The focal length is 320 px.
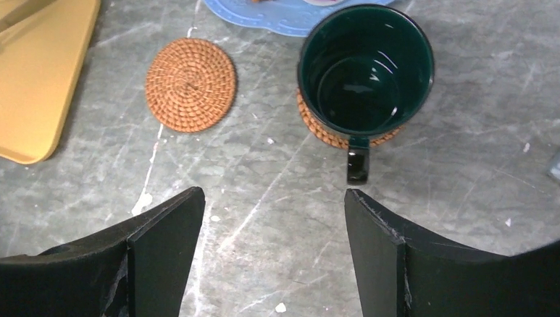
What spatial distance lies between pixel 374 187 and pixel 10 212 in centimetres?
40.5

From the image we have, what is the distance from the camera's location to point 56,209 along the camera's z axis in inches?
13.88

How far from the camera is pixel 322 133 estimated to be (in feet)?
0.965

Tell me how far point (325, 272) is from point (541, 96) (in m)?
0.246

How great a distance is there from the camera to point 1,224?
1.199 feet

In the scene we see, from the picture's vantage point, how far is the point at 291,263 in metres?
0.301

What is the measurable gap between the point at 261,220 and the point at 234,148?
0.249ft

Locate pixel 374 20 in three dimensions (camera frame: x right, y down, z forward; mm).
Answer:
(66, -96, 216)

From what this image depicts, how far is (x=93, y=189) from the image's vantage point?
1.129 feet

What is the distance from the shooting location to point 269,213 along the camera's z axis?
30.6 centimetres

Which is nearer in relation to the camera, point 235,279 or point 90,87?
point 235,279

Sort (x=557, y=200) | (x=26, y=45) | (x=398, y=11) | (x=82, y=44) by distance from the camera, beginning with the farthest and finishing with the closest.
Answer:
(x=26, y=45)
(x=82, y=44)
(x=557, y=200)
(x=398, y=11)

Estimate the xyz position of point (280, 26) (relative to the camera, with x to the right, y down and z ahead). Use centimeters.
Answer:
(0.0, -12.4, 29.4)

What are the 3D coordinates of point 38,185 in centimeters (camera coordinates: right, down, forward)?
(-27.3, 3.1, 35.8)

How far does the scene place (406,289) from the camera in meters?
0.077

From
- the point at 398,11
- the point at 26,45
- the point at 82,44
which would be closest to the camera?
the point at 398,11

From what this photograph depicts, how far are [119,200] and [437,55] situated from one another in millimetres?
350

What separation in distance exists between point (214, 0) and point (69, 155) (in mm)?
232

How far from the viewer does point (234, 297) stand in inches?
12.20

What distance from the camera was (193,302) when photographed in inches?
12.50

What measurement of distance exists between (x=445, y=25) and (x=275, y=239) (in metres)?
0.255

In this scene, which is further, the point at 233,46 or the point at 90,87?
the point at 90,87

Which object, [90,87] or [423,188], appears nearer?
[423,188]
